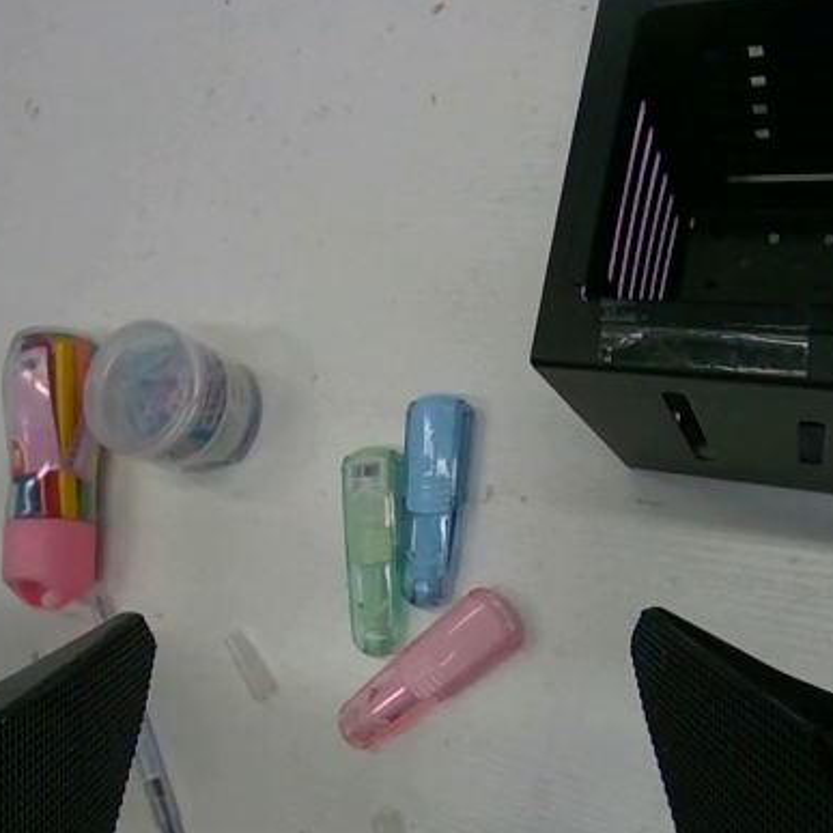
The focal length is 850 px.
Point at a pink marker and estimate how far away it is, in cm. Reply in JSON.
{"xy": [431, 670], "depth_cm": 32.5}
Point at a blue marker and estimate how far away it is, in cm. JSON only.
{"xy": [438, 496], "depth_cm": 33.6}
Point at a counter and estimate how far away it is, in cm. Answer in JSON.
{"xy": [343, 171], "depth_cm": 39.7}
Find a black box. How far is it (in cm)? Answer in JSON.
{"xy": [814, 259], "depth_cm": 28.3}
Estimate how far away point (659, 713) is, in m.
0.14
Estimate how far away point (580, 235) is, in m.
0.20
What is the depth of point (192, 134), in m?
0.44
